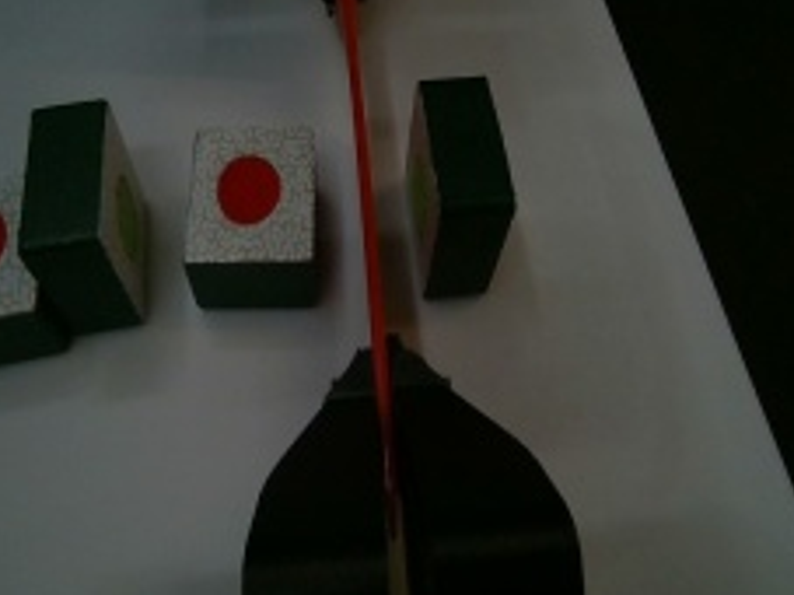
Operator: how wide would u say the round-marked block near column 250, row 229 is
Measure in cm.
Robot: 3.3
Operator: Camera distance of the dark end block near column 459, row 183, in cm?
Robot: 13.8
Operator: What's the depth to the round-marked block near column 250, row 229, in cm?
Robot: 14.7
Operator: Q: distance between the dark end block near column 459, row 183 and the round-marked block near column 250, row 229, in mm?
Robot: 57
